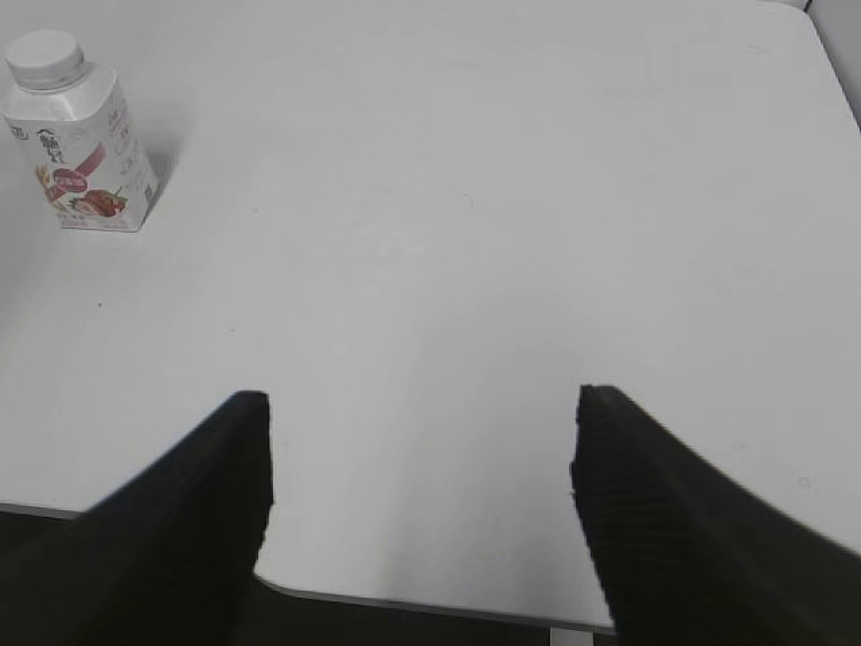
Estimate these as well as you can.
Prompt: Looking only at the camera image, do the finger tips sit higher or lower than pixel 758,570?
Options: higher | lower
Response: higher

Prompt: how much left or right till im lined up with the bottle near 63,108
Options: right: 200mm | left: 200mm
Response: left: 200mm

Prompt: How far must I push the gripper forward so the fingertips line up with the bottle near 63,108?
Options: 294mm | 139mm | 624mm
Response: 294mm

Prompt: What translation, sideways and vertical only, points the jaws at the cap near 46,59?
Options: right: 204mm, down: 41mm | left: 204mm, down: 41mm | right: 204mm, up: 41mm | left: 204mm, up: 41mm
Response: left: 204mm, up: 41mm

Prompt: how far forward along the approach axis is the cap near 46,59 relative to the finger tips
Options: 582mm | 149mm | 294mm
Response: 294mm

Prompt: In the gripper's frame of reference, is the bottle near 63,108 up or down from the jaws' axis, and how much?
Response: up: 15mm

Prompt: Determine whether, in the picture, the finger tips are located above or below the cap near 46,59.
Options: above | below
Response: below

